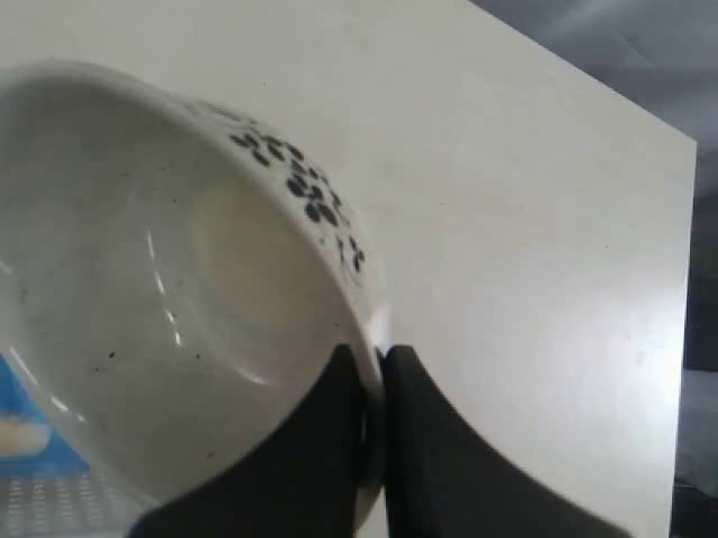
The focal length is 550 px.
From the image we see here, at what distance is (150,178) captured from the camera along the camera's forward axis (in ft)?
0.544

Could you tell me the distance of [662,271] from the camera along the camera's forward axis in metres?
0.558

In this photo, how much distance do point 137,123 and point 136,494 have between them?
0.104 meters

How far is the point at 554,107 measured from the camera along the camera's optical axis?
50.2 cm

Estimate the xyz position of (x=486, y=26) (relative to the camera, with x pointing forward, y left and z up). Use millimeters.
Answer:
(469, -108, 187)

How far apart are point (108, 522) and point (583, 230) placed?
0.430 meters

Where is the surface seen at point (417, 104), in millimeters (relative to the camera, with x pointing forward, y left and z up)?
(425, -46, 110)

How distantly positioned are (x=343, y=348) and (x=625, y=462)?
0.496 m

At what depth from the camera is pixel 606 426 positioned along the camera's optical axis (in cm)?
50.0

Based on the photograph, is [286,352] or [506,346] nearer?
[286,352]

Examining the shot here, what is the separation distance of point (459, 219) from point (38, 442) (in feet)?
1.020

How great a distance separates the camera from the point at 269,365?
180 millimetres

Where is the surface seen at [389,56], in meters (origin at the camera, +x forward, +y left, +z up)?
(0.416, -0.024, 0.143)

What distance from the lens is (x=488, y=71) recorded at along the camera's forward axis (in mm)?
465

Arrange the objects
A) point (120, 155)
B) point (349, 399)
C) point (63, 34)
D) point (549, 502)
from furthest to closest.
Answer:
point (63, 34)
point (120, 155)
point (349, 399)
point (549, 502)

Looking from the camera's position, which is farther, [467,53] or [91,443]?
[467,53]

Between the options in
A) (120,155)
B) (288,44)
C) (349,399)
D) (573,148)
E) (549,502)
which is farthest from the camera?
(573,148)

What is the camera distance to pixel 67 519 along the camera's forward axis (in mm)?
287

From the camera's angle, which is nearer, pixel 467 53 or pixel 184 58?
pixel 184 58

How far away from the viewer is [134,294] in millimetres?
176

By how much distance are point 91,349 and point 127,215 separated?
0.137ft

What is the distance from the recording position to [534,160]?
1.586 ft

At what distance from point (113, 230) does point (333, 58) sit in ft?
0.863
